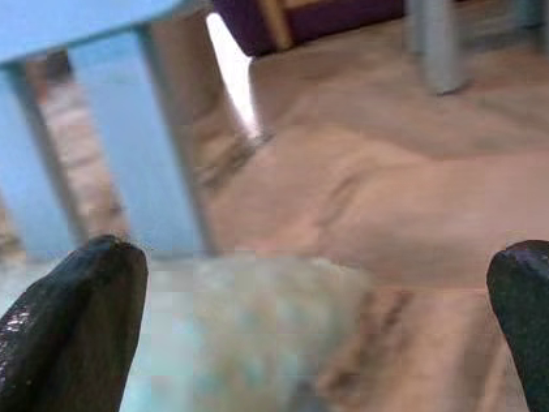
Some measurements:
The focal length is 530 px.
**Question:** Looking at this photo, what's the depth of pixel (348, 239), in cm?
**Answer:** About 86.0 centimeters

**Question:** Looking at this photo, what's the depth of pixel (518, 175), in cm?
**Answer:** About 85.8 centimeters

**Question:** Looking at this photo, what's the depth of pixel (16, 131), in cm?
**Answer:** About 32.9 centimeters

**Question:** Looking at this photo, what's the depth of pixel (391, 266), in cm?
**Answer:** About 79.7 centimeters

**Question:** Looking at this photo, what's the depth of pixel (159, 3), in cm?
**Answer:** About 26.2 centimeters

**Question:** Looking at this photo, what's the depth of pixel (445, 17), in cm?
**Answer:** About 107.9 centimeters

